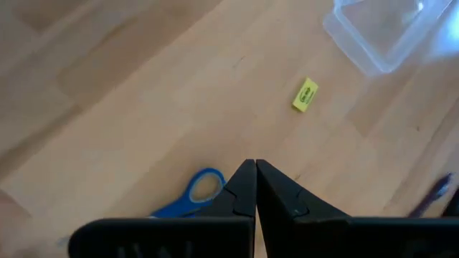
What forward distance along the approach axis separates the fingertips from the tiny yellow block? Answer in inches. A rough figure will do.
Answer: 9 inches
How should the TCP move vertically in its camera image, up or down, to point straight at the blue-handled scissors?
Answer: down
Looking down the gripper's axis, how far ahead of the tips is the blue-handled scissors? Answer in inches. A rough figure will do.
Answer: 4 inches
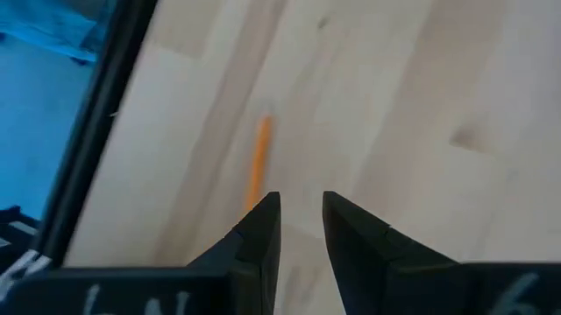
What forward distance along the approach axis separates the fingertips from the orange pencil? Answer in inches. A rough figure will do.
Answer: 4 inches
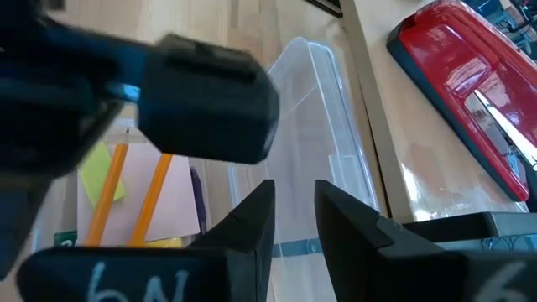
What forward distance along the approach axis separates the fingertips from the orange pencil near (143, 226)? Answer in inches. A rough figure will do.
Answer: 3 inches
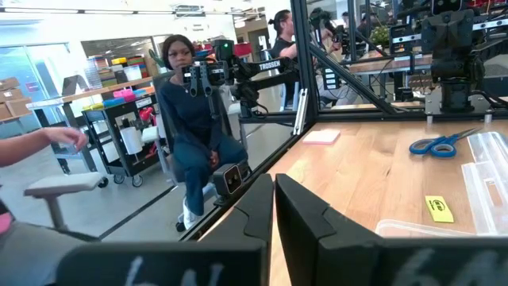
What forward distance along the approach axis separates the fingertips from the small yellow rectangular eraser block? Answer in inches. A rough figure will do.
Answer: 7 inches
